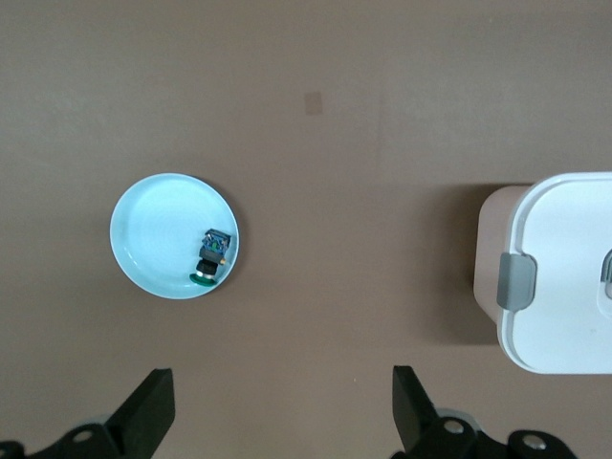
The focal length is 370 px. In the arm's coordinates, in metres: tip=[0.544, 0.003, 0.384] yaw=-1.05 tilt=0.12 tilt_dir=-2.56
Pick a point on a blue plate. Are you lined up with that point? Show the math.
Blue plate: at (148, 225)
Going straight down, the gripper lands at: (300, 221)
Error right in the image ~ -0.223 m
Error up in the image ~ -0.001 m
Image right, in the arm's axes = (cos(yaw), sin(yaw)) = (cos(-1.05), sin(-1.05)) = (0.498, -0.867)
Image up, in the arm's axes = (-sin(yaw), cos(yaw)) = (0.867, 0.498)
Move = error right * image right + error up * image up = -0.223 * (0.498, -0.867) + (-0.001) * (0.867, 0.498) = (-0.112, 0.193) m
Goal = tip + move = (0.544, 0.003) + (-0.112, 0.193) = (0.432, 0.196) m
Length of the move = sqrt((-0.112)**2 + 0.193**2) = 0.223 m
Lined up (within 0.02 m)? 0.223 >= 0.02, so no
